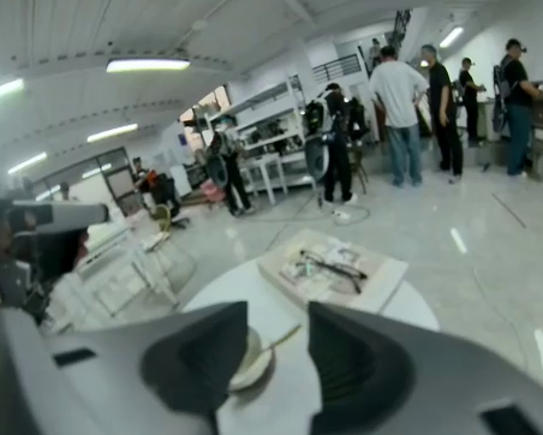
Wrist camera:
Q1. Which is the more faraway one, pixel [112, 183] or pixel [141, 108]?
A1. Pixel [112, 183]

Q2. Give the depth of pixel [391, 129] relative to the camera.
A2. 1.84m

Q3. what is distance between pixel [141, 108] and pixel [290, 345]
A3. 5.36m

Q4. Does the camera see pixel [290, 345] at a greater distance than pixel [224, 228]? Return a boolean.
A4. False

